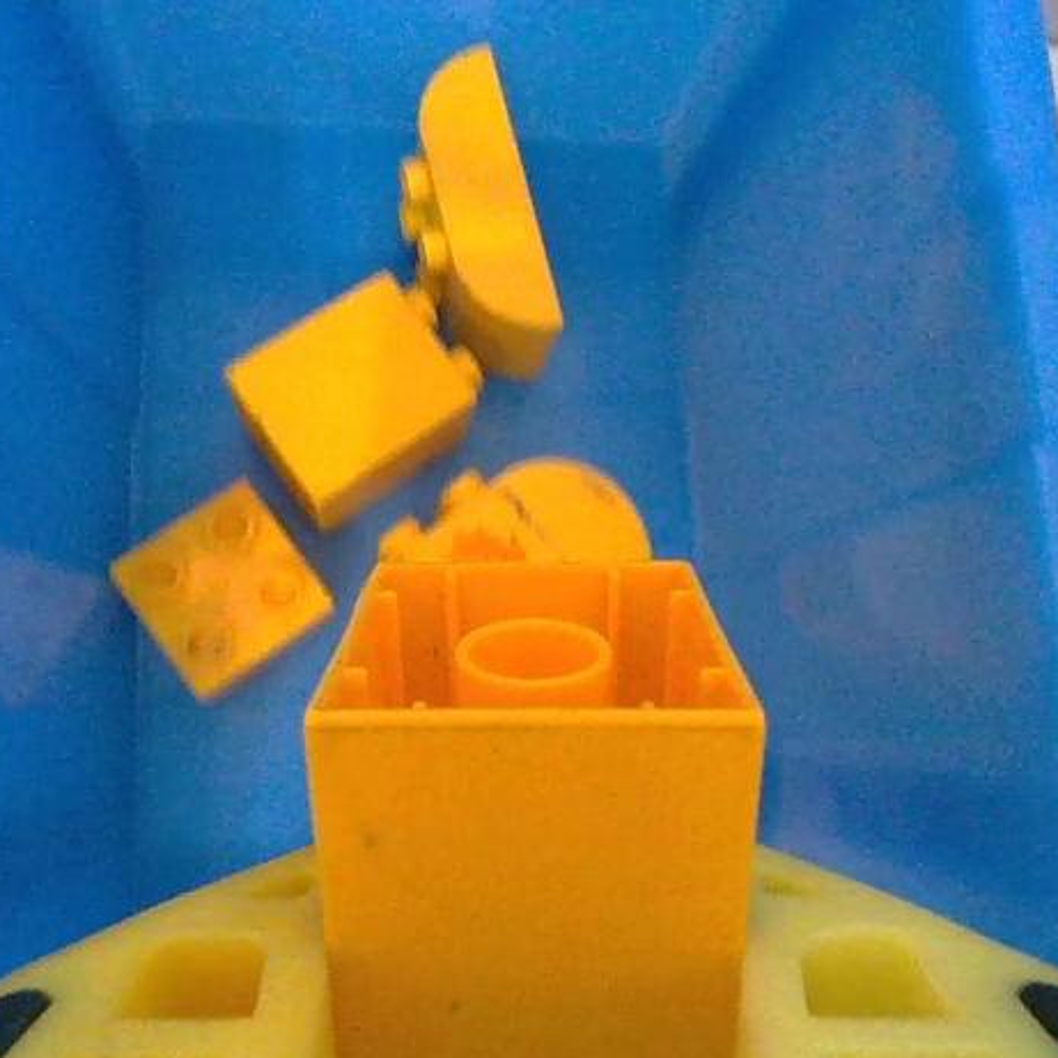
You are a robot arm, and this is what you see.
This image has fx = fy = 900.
**Moving the rectangular blue plastic tray near (63, 205) which way, left or right, would make it less off-centre in the picture?**
right

**For someone being photographed and looking back at this camera, is the rectangular blue plastic tray near (63, 205) on their left or right?**
right

